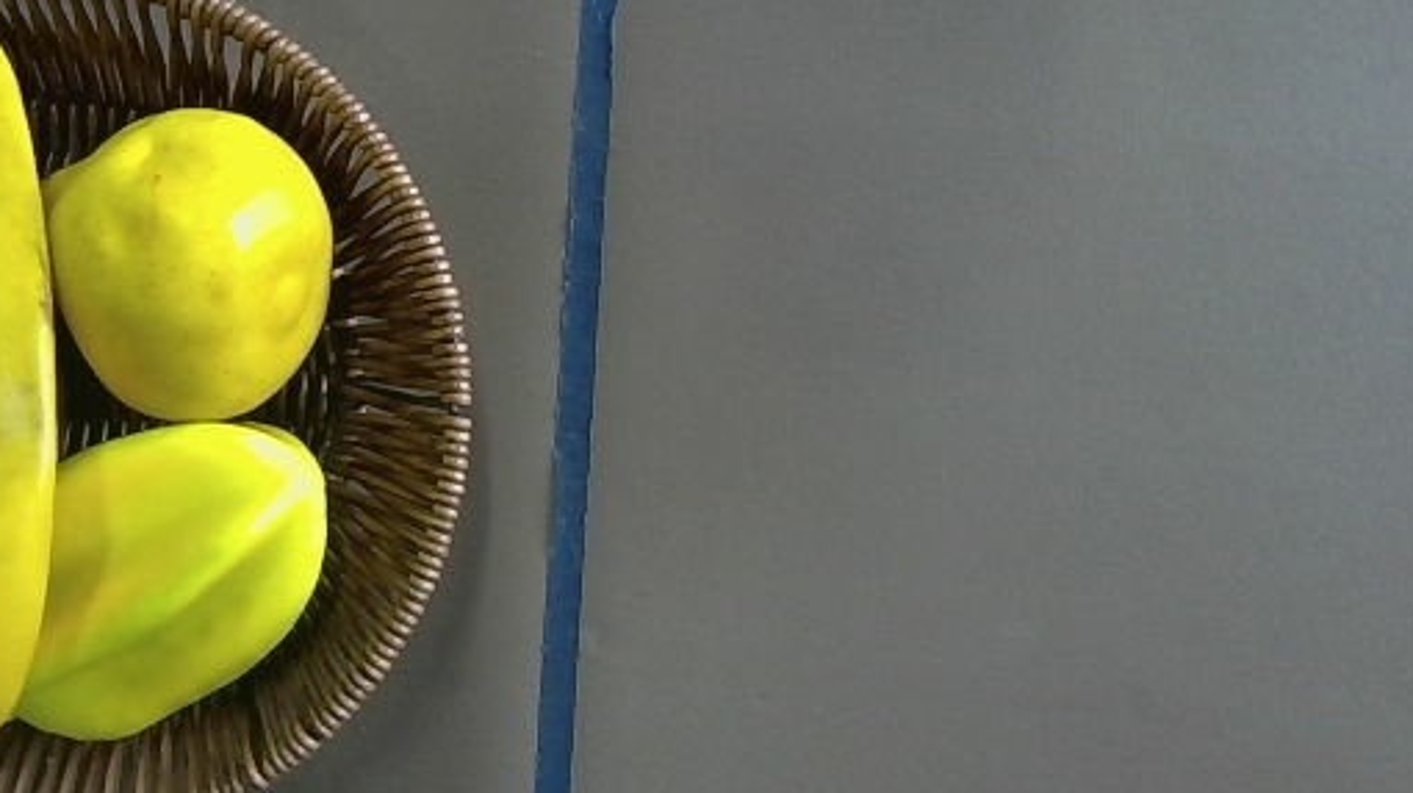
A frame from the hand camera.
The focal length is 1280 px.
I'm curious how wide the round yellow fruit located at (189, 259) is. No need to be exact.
about 7 cm
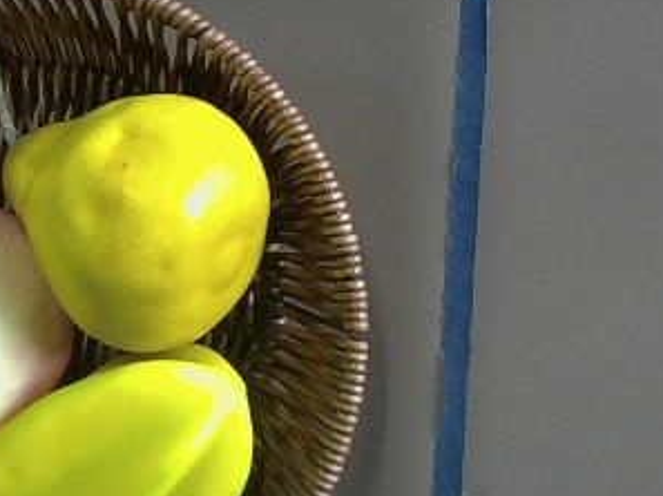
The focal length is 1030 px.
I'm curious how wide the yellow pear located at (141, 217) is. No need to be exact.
about 7 cm
